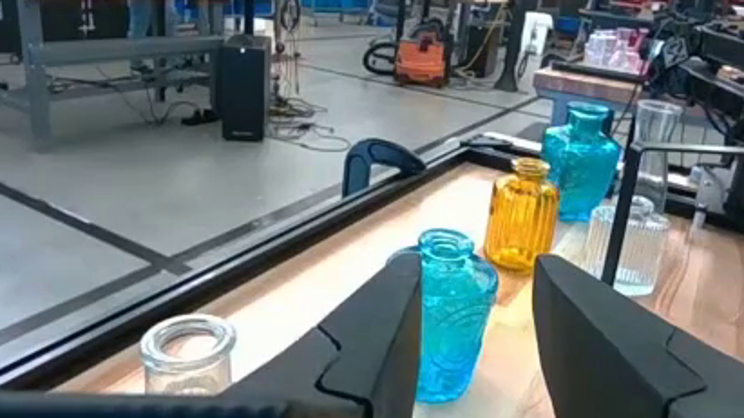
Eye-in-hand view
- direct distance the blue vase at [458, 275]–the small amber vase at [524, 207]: 19cm
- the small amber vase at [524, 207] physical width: 6cm
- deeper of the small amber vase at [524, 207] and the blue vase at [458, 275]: the small amber vase
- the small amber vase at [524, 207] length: 10cm
